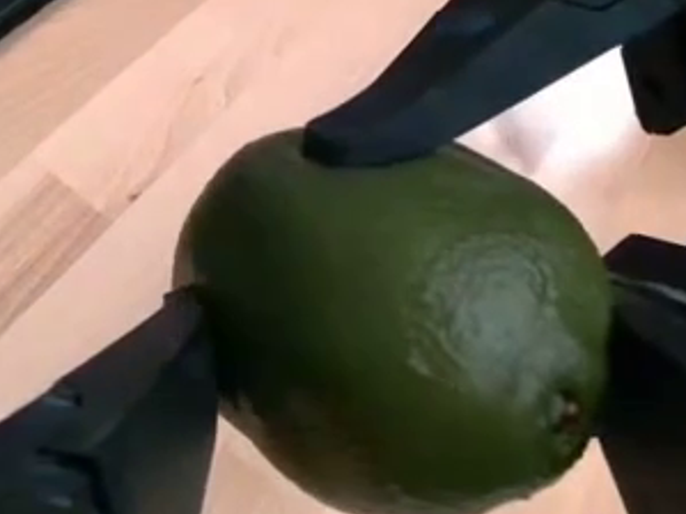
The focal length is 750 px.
Estimate the true distance between the surface at [74, 299] and the surface at [508, 409].
Answer:
24.9 cm
Which of the surface at [535, 379] and the surface at [74, 299] is at the greater distance from the camera?
Answer:
The surface at [74, 299]
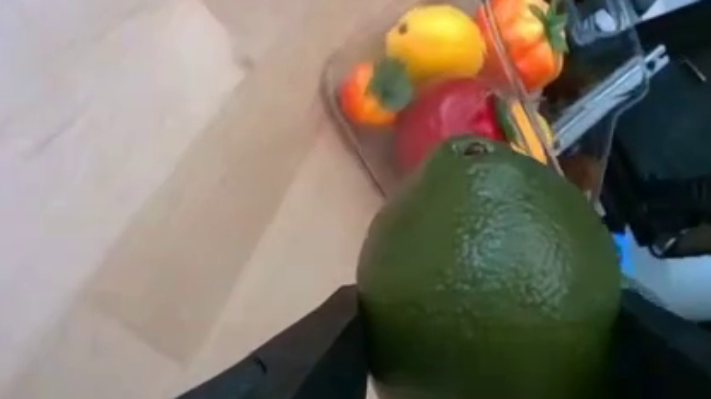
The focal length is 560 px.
Estimate the true distance between the surface at [160, 283] and the surface at [698, 208].
Answer:
62.6 cm
Which of the surface at [17, 348] and the surface at [669, 223] is at the greater distance from the camera?
Answer:
The surface at [669, 223]
